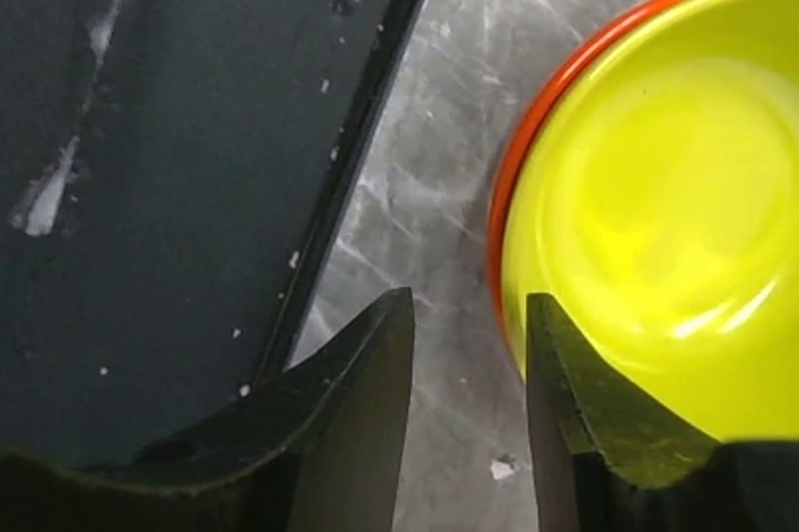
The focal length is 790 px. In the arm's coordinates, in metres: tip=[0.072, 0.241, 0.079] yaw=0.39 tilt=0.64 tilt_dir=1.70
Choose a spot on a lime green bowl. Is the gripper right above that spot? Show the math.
Lime green bowl: at (760, 206)
Going straight down, the gripper lands at: (427, 211)
Error right in the image ≈ 0.086 m
Error up in the image ≈ 0.004 m
Image right, in the arm's axes = (cos(yaw), sin(yaw)) = (cos(0.39), sin(0.39)) = (0.925, 0.380)
Image up, in the arm's axes = (-sin(yaw), cos(yaw)) = (-0.380, 0.925)
Move = error right * image right + error up * image up = 0.086 * (0.925, 0.380) + 0.004 * (-0.380, 0.925) = (0.078, 0.036) m
Goal = tip + move = (0.072, 0.241) + (0.078, 0.036) = (0.150, 0.277) m
Length of the move = sqrt(0.078^2 + 0.036^2) = 0.086 m
Lined up (within 0.02 m)? 0.086 >= 0.02, so no
